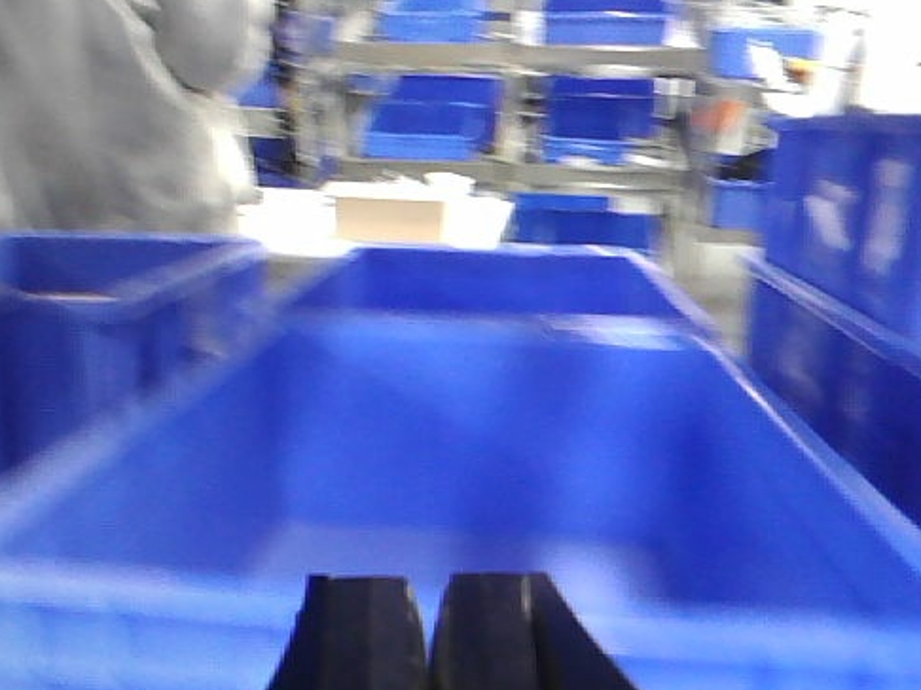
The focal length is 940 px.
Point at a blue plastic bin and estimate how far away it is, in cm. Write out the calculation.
Location: (893, 207)
Endpoints: (895, 116), (895, 328)
Size in pixels = 328 - 116 = 212 px
True size ≈ 15.5 cm
Depth = focal length * true size / size in pixels = 940 * 15.5 / 212 = 68.7 cm
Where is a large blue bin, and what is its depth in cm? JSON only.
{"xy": [122, 584], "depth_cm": 25.2}
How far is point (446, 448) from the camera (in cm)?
65.6
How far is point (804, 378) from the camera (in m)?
0.854
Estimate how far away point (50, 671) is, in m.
0.257
